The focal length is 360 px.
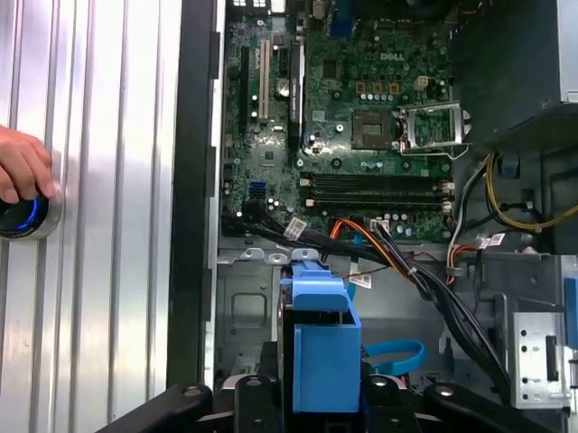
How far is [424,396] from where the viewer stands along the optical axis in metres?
0.112

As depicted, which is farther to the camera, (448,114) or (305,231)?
(448,114)

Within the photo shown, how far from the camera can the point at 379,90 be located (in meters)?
0.382

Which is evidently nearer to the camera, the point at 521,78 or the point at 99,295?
the point at 521,78

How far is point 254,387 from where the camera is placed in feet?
0.363

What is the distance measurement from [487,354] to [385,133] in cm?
23.1

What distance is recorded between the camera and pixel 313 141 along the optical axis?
376mm

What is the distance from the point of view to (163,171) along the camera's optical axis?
394 millimetres

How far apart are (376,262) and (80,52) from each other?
0.395 meters

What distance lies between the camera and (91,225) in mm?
388

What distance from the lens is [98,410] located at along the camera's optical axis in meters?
0.374

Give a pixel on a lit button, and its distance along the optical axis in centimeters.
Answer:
(18, 215), 34.7 centimeters

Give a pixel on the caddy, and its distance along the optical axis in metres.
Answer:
(321,347), 0.112 metres

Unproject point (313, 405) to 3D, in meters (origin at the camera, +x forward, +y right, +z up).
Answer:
(0.111, 0.008, -0.058)

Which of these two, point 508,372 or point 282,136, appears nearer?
point 508,372

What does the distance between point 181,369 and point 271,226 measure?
14.3 cm

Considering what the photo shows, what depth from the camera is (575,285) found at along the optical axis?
0.732ft

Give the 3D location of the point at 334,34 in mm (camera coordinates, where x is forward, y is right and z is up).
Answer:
(390, 52, 204)

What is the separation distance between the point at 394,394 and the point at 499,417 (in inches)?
1.10
